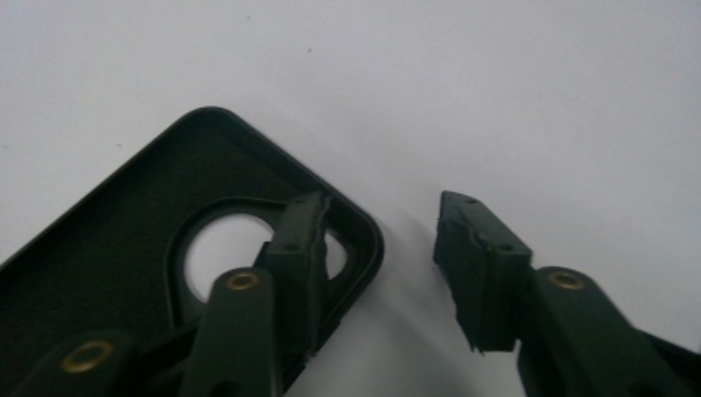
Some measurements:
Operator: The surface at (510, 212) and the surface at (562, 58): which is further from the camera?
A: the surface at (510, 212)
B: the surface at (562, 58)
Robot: B: the surface at (562, 58)
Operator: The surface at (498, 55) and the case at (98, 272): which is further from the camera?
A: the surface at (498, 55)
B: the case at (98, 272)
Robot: A: the surface at (498, 55)
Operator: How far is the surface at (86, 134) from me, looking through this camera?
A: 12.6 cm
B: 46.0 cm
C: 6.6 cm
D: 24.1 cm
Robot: A: 12.6 cm
